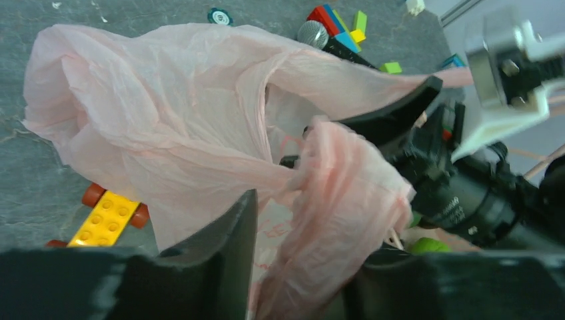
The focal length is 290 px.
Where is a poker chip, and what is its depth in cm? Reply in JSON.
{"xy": [218, 16], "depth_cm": 44.8}
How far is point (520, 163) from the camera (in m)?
0.727
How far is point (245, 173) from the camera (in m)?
0.186
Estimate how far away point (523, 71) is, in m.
0.132
